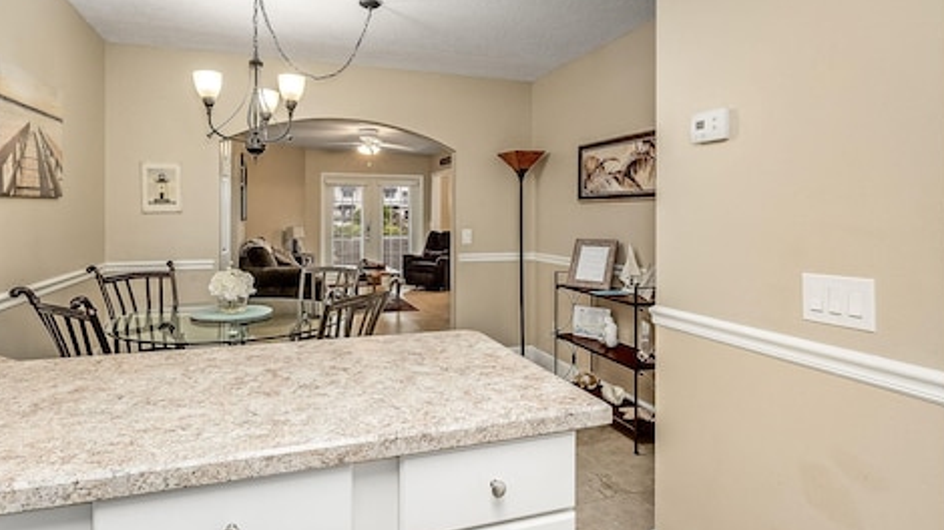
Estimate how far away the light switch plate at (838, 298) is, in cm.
137.3
